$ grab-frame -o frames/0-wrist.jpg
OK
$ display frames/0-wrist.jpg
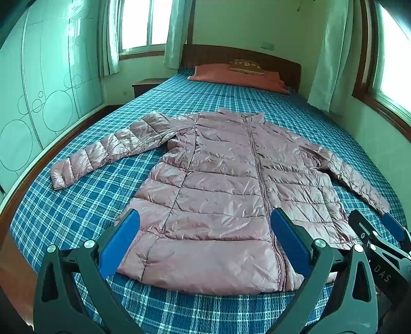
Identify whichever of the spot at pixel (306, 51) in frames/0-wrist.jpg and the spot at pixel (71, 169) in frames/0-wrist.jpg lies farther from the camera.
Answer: The spot at pixel (306, 51) in frames/0-wrist.jpg.
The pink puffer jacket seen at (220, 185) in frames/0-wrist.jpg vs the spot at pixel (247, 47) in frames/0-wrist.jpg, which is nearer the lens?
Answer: The pink puffer jacket seen at (220, 185) in frames/0-wrist.jpg.
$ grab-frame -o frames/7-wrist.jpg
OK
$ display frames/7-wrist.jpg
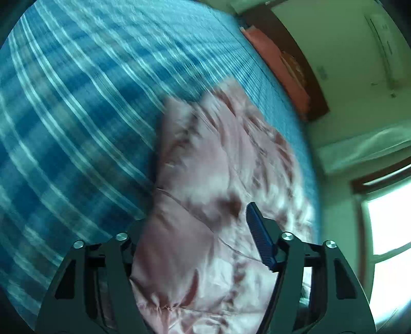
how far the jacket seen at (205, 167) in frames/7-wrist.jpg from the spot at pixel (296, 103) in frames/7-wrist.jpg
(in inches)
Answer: 57.9 inches.
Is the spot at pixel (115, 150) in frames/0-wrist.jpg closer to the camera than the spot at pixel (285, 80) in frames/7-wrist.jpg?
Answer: Yes.
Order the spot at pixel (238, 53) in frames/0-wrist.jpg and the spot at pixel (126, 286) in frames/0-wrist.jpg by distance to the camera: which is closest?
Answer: The spot at pixel (126, 286) in frames/0-wrist.jpg.
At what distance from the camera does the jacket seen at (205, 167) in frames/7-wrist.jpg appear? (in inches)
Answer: 5.1 inches.
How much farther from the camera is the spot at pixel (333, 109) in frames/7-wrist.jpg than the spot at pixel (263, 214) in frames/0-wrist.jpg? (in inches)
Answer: 46.4 inches.
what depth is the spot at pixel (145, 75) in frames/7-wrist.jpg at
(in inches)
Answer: 5.6 inches.
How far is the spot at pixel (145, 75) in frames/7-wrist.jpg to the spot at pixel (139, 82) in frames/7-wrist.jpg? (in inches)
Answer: 0.6 inches.
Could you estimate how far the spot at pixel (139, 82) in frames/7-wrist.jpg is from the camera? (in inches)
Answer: 5.3 inches.
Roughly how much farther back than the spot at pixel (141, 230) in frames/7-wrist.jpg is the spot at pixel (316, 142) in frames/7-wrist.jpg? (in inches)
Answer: 55.7 inches.
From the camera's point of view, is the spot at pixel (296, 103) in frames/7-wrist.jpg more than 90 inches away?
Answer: No.
